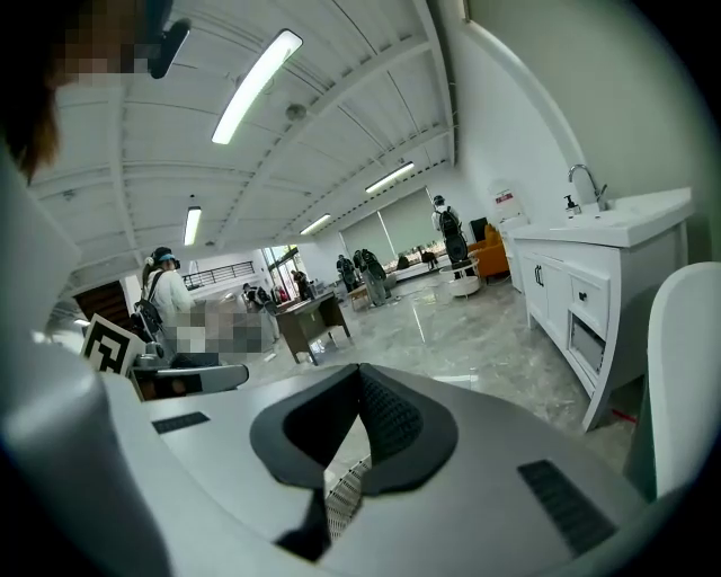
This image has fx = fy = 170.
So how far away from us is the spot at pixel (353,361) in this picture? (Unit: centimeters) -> 180.5
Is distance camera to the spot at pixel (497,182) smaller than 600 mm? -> no
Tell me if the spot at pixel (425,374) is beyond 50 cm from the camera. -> yes
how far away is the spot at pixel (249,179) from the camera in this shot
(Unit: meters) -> 2.205
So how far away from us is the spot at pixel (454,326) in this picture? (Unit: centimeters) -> 166.0
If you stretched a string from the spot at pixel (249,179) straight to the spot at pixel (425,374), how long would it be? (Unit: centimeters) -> 344.5
